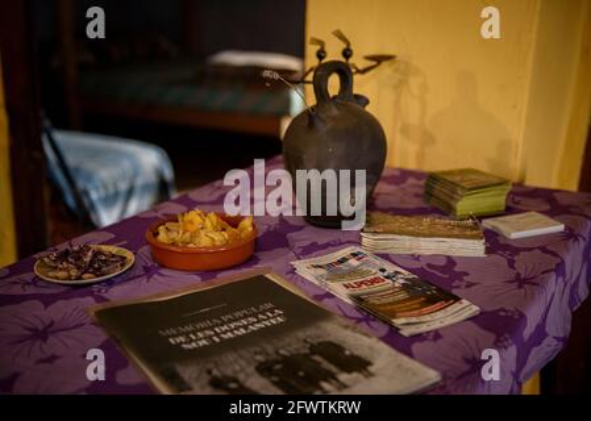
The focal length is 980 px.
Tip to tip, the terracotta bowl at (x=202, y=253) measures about 0.13 m.
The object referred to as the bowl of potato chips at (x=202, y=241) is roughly 0.13 m long.
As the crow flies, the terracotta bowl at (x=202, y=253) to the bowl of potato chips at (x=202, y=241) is 0.02 m.
